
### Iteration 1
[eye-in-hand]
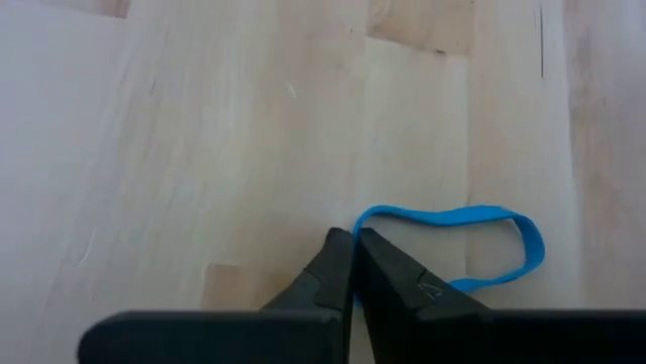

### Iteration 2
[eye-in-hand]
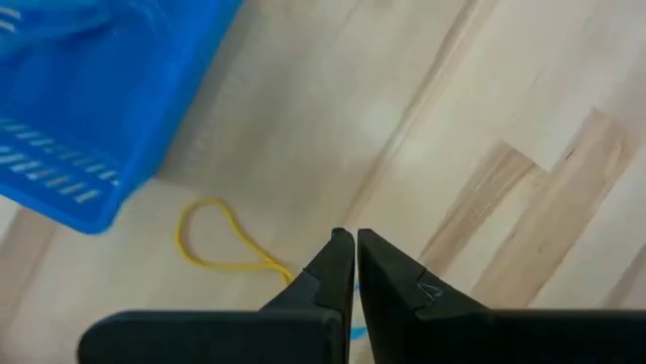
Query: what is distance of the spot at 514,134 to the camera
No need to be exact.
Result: 20 cm
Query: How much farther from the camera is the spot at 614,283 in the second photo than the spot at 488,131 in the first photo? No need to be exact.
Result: 10 cm
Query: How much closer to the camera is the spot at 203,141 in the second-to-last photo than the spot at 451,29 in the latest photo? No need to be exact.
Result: 8 cm

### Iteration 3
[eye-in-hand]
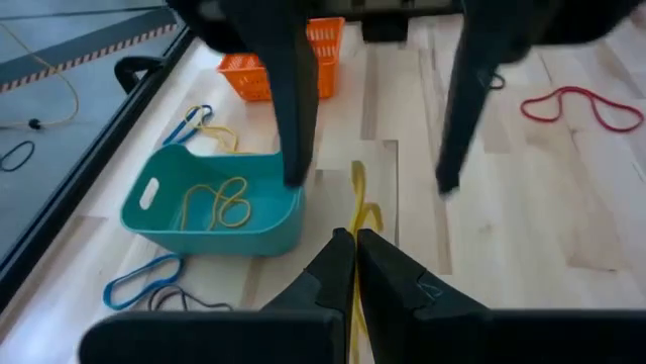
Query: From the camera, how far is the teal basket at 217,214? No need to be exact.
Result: 33 cm
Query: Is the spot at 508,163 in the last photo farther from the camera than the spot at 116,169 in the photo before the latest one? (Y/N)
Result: Y
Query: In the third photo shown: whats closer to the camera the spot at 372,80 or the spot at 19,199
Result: The spot at 372,80
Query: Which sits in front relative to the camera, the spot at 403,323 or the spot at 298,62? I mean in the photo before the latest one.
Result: The spot at 403,323
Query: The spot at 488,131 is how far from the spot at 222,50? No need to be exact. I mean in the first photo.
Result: 10 cm
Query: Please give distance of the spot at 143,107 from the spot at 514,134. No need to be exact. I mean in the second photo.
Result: 22 cm
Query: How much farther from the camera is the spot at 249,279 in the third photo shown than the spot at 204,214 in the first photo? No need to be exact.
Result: 18 cm
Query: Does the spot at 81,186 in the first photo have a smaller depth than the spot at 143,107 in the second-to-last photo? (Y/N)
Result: Y
